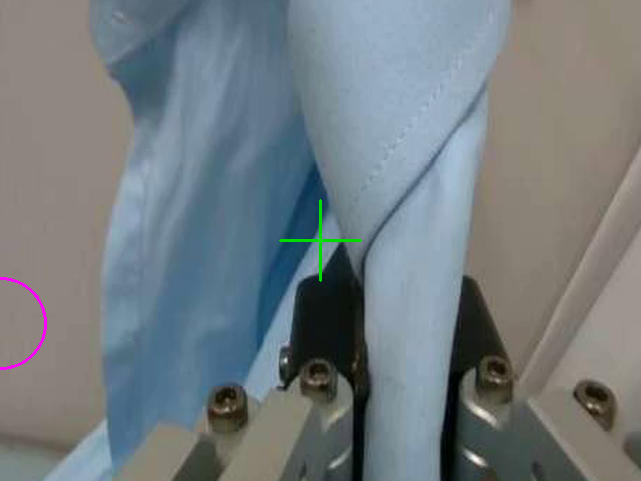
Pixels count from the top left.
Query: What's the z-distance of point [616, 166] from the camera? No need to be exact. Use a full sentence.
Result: Judging by eye, point [616, 166] is 52 cm from the camera.
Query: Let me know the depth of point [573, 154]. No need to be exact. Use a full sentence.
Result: From where the picture was taken, point [573, 154] is about 52 cm away.
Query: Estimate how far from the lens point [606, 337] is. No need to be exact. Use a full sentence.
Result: Point [606, 337] has a depth from the camera of 51 cm.
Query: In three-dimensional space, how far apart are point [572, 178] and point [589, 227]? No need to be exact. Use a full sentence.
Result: The distance of point [572, 178] from point [589, 227] is about 6 cm.
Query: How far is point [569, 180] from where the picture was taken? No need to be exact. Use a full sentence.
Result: The range from the camera to point [569, 180] is 52 cm.
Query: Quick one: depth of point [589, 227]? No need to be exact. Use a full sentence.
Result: Point [589, 227] appears at a camera distance of 55 cm.
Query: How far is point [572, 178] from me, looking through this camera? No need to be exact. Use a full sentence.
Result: The distance between the lens and point [572, 178] is 53 cm.
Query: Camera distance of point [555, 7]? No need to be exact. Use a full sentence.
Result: The depth of point [555, 7] is 46 cm.
